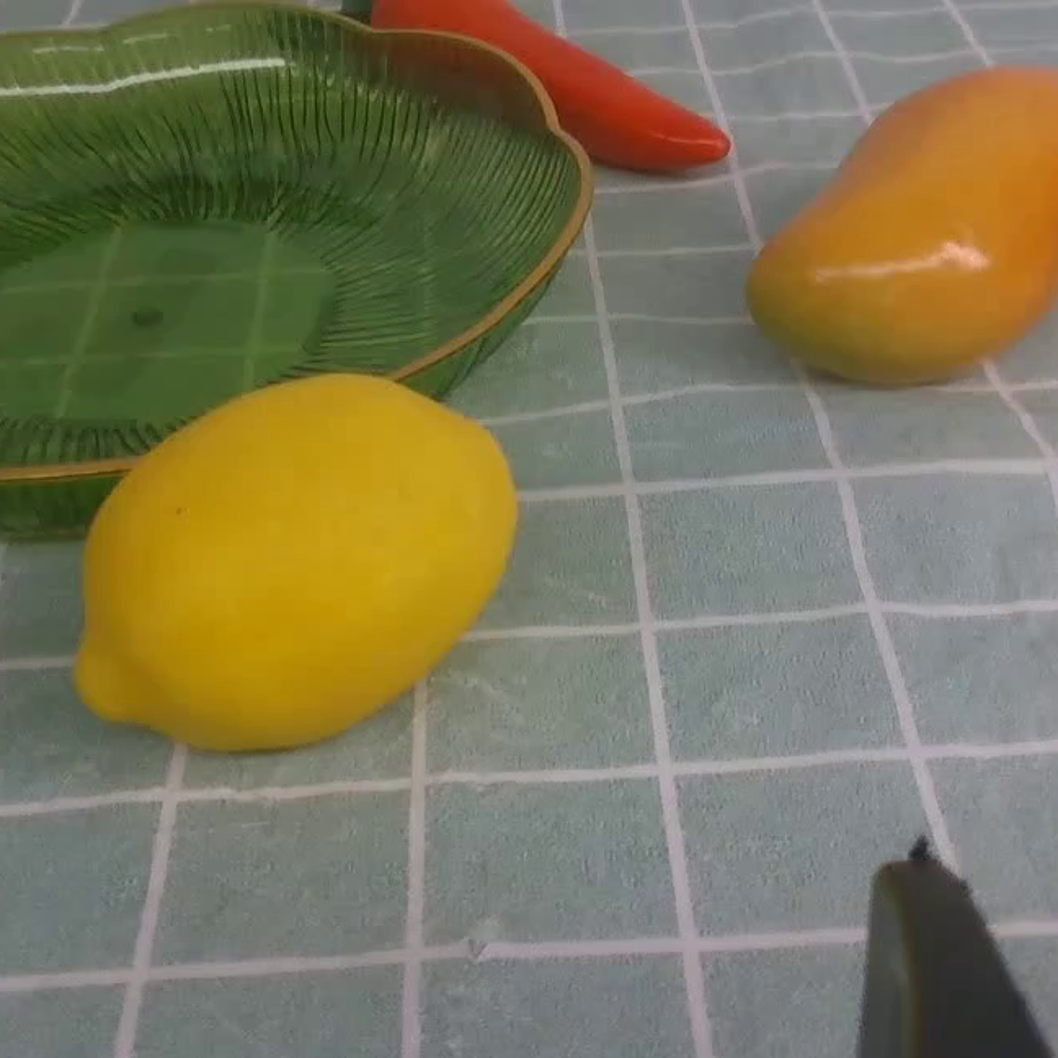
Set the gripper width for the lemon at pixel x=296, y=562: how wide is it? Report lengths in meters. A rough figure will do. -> around 0.08 m
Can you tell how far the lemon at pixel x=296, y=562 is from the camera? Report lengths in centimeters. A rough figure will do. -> around 25 cm
